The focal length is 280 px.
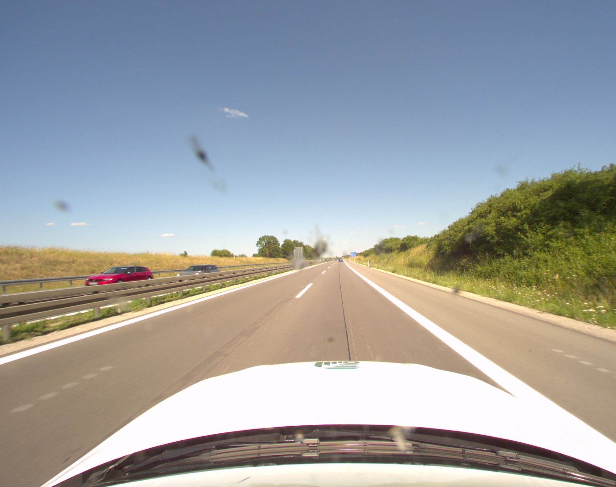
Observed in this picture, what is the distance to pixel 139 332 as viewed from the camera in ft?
20.4

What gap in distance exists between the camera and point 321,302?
9.52 metres

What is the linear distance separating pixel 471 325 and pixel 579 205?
10900 millimetres

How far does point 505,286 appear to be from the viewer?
36.1ft

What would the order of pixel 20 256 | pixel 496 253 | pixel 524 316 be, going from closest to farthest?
1. pixel 524 316
2. pixel 496 253
3. pixel 20 256

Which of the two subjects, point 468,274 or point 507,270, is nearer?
point 507,270

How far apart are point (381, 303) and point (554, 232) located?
9.23 m

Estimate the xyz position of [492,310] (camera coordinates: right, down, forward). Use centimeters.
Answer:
(528, 187, 732)

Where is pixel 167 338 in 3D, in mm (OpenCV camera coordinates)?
(-2721, 1858, 5612)

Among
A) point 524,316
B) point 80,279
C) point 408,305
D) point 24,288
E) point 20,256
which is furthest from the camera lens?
point 20,256

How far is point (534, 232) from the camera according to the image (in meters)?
12.6

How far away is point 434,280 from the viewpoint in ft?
53.8

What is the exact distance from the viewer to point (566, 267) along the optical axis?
9.46 metres

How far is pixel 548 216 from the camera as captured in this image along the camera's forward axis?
1234cm

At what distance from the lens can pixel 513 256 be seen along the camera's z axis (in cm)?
1327

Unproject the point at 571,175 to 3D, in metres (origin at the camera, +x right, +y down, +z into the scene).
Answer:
(15.84, -4.02, 15.31)

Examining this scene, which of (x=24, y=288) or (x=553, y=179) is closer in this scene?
(x=553, y=179)

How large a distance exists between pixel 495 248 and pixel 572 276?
5944 mm

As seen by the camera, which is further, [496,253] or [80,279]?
[80,279]

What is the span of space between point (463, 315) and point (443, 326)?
145 centimetres

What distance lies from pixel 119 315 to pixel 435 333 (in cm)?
840

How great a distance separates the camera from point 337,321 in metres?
6.62

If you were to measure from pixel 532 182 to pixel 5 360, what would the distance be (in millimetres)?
24328
